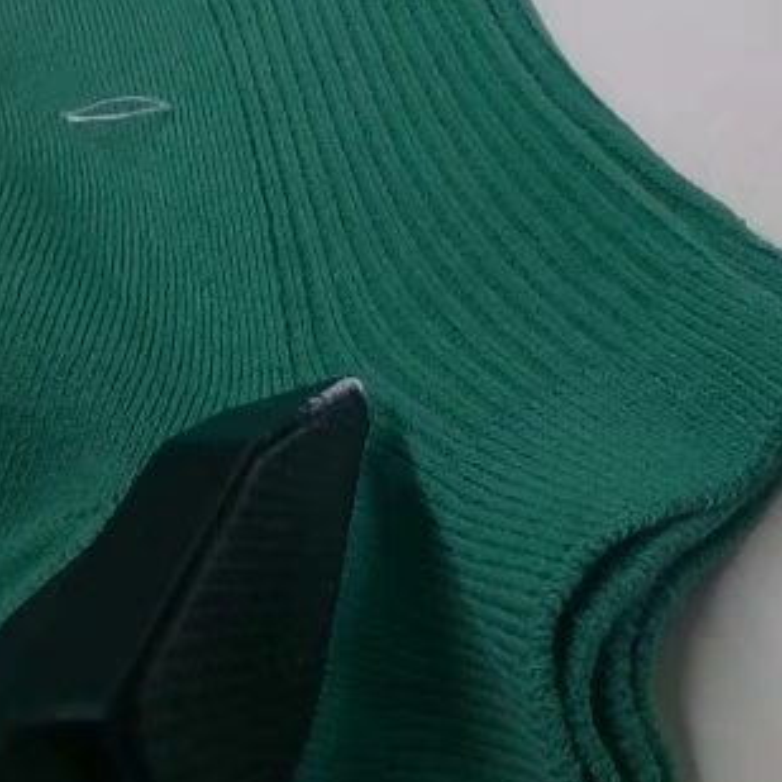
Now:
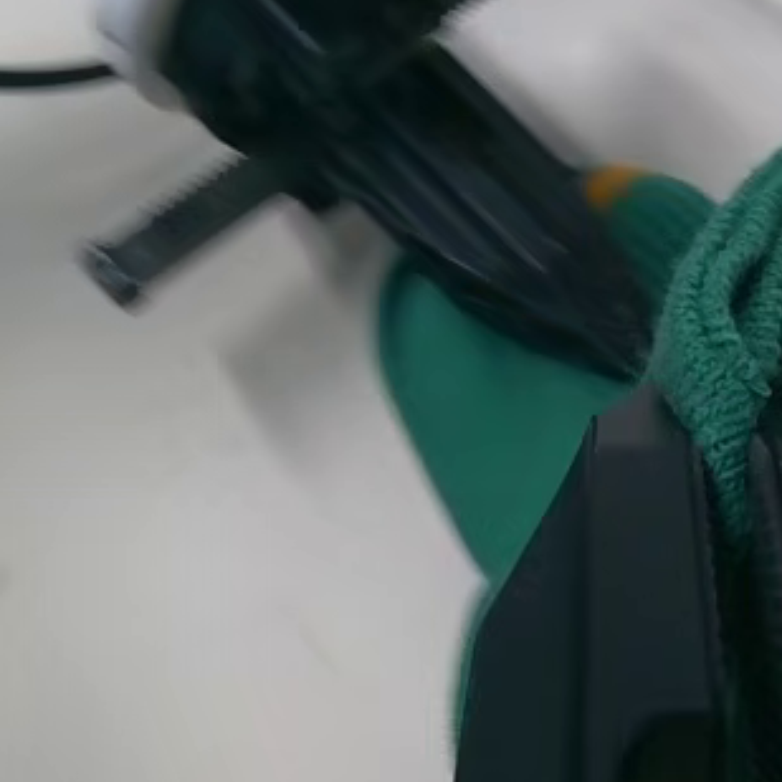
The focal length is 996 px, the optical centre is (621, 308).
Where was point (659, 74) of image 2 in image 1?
out of view
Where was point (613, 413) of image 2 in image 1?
on the gripper
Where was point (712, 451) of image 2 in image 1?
on the gripper
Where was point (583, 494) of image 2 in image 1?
on the gripper
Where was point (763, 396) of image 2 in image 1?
on the gripper
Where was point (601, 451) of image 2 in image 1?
on the gripper
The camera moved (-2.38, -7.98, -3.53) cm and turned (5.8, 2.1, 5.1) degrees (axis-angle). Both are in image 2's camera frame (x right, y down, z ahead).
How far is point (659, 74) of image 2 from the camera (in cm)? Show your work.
Same point in image 1: out of view, so can't triangulate
Depth by eye ≈ 26.3 cm
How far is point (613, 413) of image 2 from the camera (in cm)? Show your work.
Same point in image 1: it moves with the camera, so can't triangulate
Depth by eye ≈ 8.2 cm
